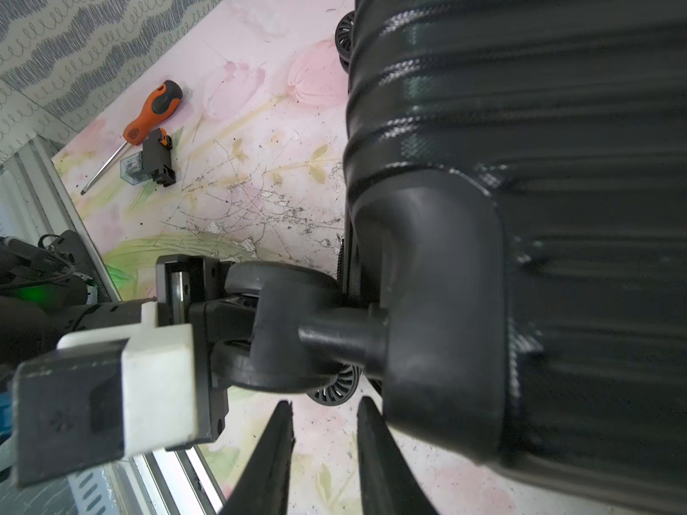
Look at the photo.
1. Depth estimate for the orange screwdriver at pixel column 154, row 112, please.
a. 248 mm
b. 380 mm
b. 380 mm
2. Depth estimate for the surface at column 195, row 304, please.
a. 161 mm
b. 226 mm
a. 161 mm
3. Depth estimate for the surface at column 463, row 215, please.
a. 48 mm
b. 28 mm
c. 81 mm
c. 81 mm
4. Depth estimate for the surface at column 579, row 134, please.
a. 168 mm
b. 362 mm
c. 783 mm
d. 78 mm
d. 78 mm
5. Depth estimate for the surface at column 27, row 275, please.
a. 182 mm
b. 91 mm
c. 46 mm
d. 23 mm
a. 182 mm
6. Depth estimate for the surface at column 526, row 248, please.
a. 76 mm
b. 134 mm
a. 76 mm
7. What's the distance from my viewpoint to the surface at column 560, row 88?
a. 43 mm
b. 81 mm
b. 81 mm
